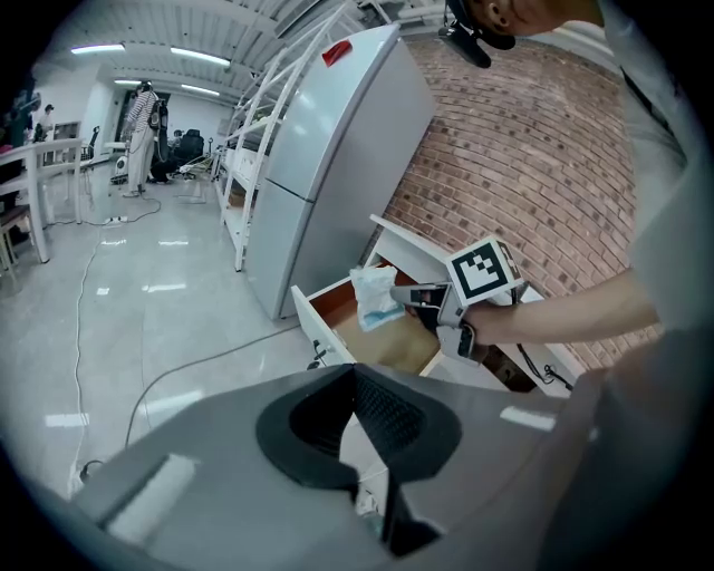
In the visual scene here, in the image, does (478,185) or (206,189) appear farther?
(206,189)

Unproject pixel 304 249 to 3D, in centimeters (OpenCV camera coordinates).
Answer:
(-21.5, -14.8, 71.2)

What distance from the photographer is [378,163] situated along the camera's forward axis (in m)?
0.674

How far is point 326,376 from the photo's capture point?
8.6 centimetres

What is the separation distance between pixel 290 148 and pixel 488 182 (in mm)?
947

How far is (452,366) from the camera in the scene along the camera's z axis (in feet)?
2.274

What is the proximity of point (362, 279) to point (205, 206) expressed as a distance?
269.7 cm

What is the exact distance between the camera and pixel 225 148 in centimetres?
223.7

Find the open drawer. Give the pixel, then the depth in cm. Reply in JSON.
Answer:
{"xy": [385, 340], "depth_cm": 43.7}

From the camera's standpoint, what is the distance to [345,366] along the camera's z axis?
0.099m

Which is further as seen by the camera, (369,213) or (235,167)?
(235,167)

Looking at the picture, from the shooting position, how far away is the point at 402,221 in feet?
3.129

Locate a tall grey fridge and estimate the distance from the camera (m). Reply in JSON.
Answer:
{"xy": [335, 144], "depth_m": 0.488}

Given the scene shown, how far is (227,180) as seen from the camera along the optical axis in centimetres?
183.7

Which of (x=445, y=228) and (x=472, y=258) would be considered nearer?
(x=472, y=258)

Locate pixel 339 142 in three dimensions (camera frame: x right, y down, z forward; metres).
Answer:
(-0.048, -0.500, 0.493)

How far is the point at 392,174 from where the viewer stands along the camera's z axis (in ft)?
2.578

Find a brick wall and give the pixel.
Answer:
(536, 144)

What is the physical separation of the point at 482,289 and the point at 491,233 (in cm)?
75.8

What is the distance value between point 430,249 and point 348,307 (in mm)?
280
